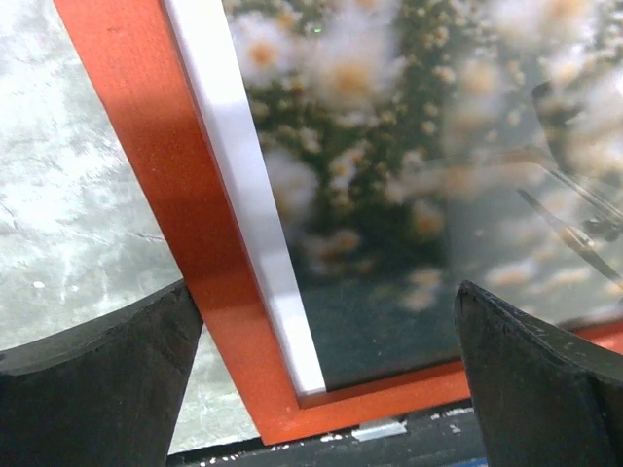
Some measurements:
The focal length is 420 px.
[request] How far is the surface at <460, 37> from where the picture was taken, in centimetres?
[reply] 11.2 cm.
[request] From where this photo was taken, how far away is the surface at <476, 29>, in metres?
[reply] 0.111 m.
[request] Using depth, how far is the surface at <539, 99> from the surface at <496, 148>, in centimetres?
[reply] 1.9 cm.
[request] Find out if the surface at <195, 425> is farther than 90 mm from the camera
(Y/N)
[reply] Y.
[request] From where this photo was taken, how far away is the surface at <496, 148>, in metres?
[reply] 0.131 m.
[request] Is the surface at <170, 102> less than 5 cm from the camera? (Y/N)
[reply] N.
